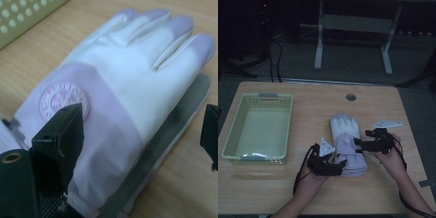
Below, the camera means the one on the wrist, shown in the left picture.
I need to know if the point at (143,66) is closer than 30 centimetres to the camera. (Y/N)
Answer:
Y
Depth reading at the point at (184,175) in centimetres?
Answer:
Estimated at 15.2 centimetres.
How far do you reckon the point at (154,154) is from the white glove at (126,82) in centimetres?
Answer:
7.1 centimetres or so.
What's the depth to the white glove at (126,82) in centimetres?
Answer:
It's 11.7 centimetres away.
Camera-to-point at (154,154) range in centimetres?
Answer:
15.7 centimetres.
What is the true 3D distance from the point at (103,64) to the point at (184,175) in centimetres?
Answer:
About 10.6 centimetres, straight-line.
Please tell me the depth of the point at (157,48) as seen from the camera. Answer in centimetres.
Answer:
It's about 14.3 centimetres away.
